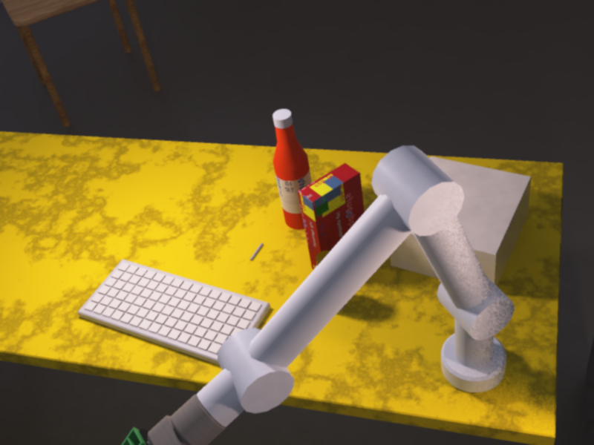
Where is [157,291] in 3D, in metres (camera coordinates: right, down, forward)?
(-0.235, 0.116, 1.267)

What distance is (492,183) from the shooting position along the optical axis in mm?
1234

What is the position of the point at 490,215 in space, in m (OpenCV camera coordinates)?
(0.303, -0.011, 1.182)

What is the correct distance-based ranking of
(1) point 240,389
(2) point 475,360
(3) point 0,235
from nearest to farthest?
(1) point 240,389
(2) point 475,360
(3) point 0,235

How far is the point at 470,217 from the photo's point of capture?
3.886 feet

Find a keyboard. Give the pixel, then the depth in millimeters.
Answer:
(171, 309), 1230 millimeters

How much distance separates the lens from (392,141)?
2.564m

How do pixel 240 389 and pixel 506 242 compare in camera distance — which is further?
pixel 506 242

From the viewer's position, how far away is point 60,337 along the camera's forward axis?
1242 millimetres

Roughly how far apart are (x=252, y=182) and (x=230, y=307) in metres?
0.331

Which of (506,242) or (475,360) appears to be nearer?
(475,360)

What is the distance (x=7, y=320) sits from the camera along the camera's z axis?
50.68 inches

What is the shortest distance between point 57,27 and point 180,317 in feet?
8.964

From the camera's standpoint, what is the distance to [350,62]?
9.717 ft

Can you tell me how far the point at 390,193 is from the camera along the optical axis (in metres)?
0.793

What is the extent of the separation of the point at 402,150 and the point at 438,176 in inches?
2.29

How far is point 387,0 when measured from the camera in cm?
328.5

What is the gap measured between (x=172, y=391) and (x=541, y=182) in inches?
42.81
